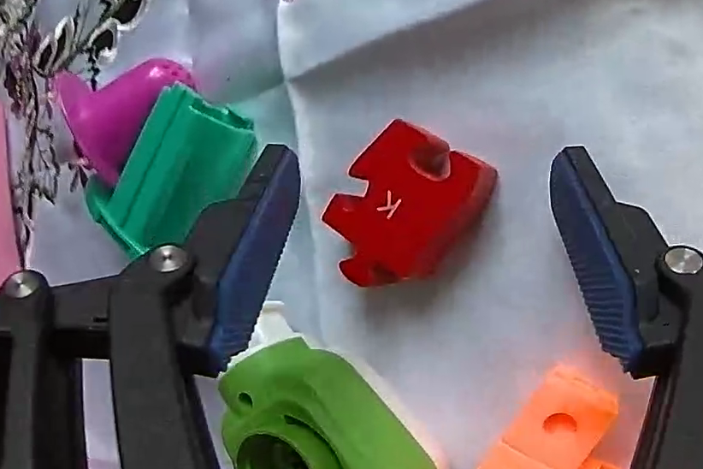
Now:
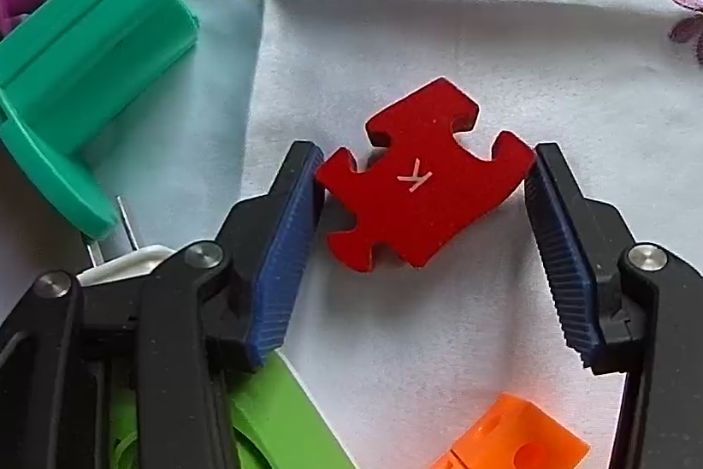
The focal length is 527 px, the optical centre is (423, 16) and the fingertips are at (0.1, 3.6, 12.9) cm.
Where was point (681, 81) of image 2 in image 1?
[674, 9]
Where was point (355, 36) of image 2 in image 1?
[362, 87]
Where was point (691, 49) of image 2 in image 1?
out of view
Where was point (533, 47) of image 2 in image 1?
[512, 37]
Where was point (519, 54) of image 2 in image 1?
[501, 49]
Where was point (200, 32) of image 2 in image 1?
[255, 127]
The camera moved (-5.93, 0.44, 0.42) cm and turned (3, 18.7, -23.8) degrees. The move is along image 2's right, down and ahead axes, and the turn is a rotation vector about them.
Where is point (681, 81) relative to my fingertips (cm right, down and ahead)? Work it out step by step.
Match in image 1: (674, 9)
Lens distortion: significant, but it mostly cancels in the depth
With the camera's turn undone = (674, 9) rotated by (-3, -18.7, 23.8) degrees = (469, 95)
Shift in x = 469 - 681 = -212 px
Pixels from centre = 469 - 423 = 46 px
Depth = (focal length × move right - pixels from centre × move ahead) / shift = (527 × (-5.93) - 46 × 0.42) / (-212) = (-3125.11 - 19.32) / (-212) = -3144.43 / (-212) = 14.8 cm
Right of the camera ≈ 7.9 cm
Down from the camera ≈ 2.0 cm
From the fingertips = (right, down, depth) - fingertips = (7.9, 2.0, 14.8) - (0.1, 3.6, 12.9) = (7.8, -1.6, 1.9) cm
Between the fingers? no
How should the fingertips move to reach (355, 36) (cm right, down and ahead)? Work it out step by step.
Match in image 1: (362, 87)
Lens distortion: small
With the camera's turn undone = (362, 87) rotated by (-3, -18.7, 23.8) degrees = (144, 51)
Shift in x = 144 - 355 = -211 px
Pixels from centre = 144 - 423 = -279 px
Depth = (focal length × move right - pixels from centre × move ahead) / shift = (527 × (-5.93) - (-279) × 0.42) / (-211) = (-3125.11 - (-117.18)) / (-211) = -3007.93 / (-211) = 14.3 cm
Right of the camera = (x - centre x) × depth / focal length = (355 - 423) × 14.3 / 527 = -1.8 cm
Down from the camera = (y - centre y) × depth / focal length = (36 - 16) × 14.3 / 527 = 0.5 cm
From the fingertips = (right, down, depth) - fingertips = (-1.8, 0.5, 14.3) - (0.1, 3.6, 12.9) = (-1.9, -3.1, 1.4) cm
Between the fingers? no
